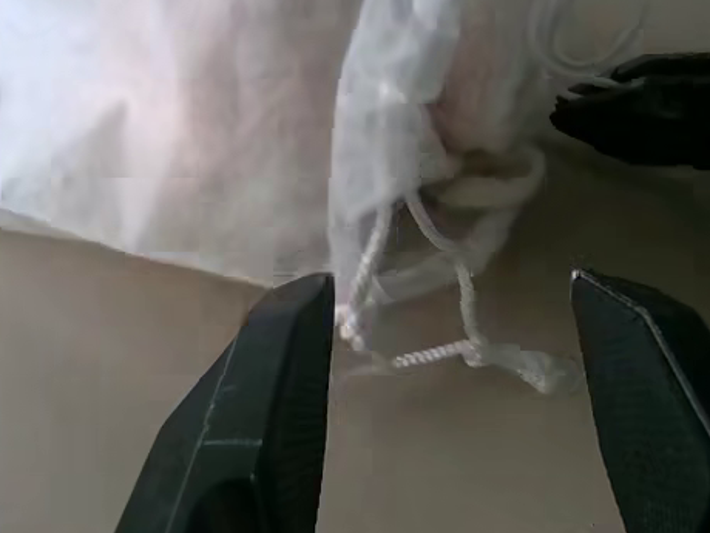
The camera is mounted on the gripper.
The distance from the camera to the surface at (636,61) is 18.4 cm.
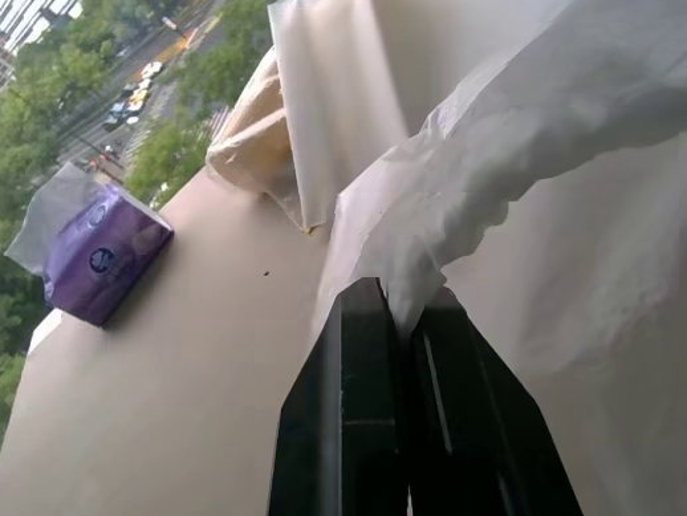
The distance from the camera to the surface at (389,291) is 7.7 cm.
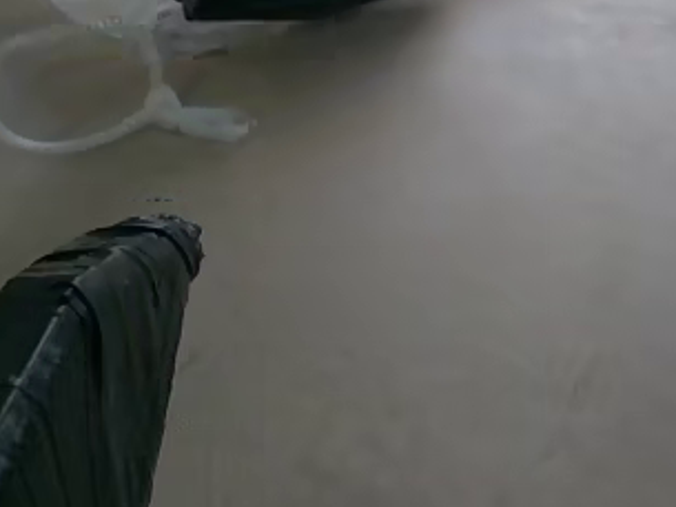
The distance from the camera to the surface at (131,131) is 21.2 cm.
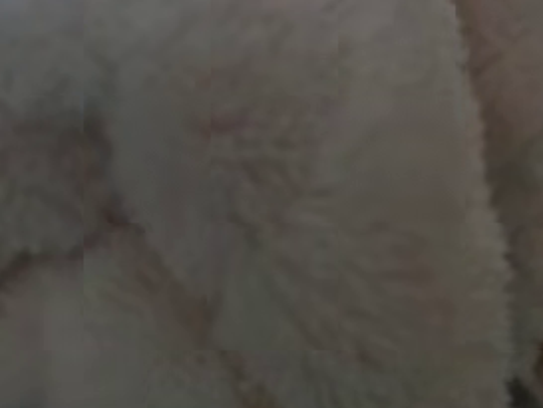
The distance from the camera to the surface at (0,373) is 6.7 cm.
